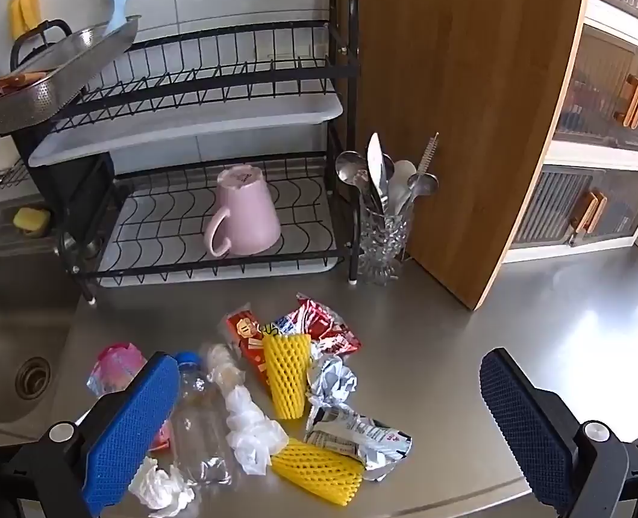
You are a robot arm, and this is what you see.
> What's the distance from my viewpoint to point x=308, y=428? Roughly is fine.
37 centimeters.
> What's the spatial distance between point x=272, y=101 and point x=388, y=249? Roughly is fine.
24 centimeters.
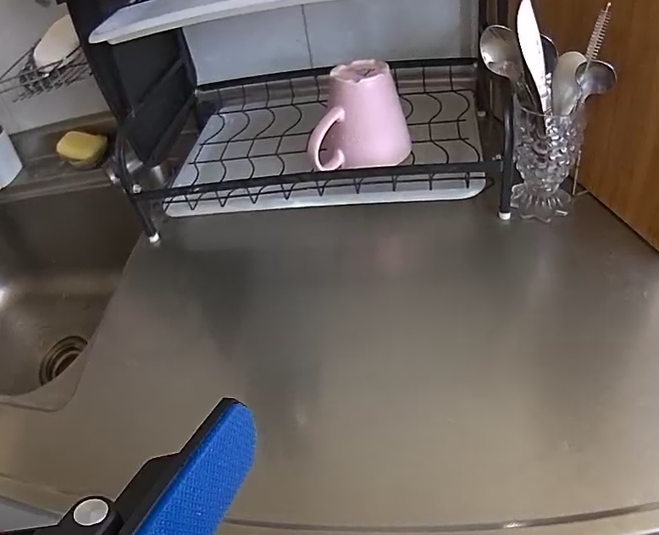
> What's the distance from my viewpoint to point x=656, y=133? Roughly is fine.
38 centimeters.
> What's the spatial distance between point x=286, y=99 and point x=285, y=490? Roughly is fine.
52 centimeters.
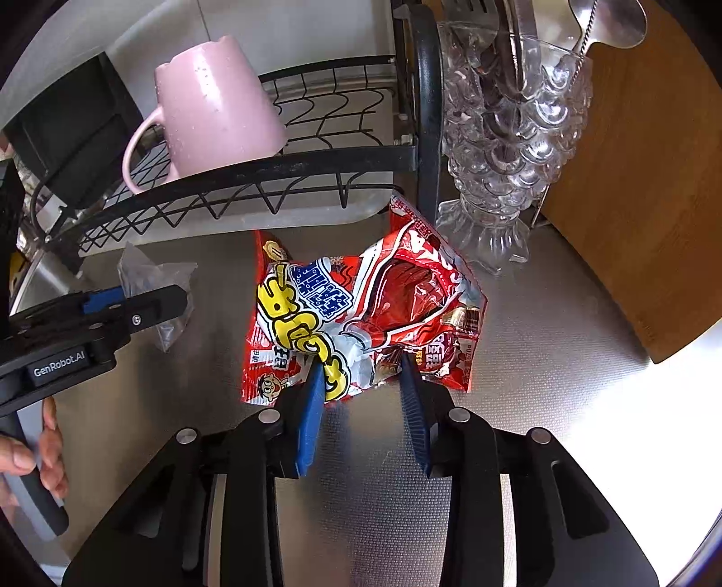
> What's the distance from my viewpoint to point x=452, y=244? Roughly is fine.
15 centimeters.
> What's the spatial distance between point x=452, y=244 and point x=164, y=367? Roughly is fine.
19 centimeters.
